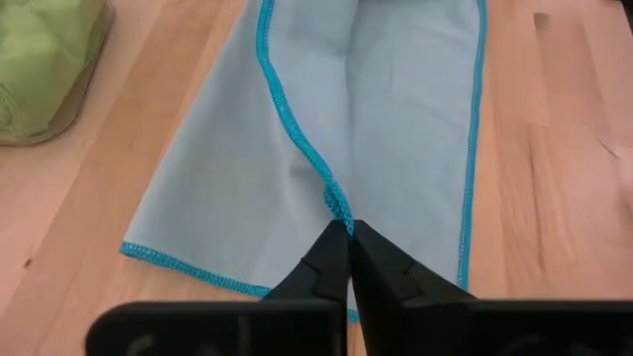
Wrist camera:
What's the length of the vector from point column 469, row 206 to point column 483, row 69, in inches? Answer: 5.0 in
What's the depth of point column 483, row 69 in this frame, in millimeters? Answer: 267 mm
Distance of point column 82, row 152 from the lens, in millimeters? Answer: 214 mm
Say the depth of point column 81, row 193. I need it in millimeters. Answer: 203 mm
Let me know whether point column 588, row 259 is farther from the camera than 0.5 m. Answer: no
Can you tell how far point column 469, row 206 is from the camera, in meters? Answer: 0.216 m
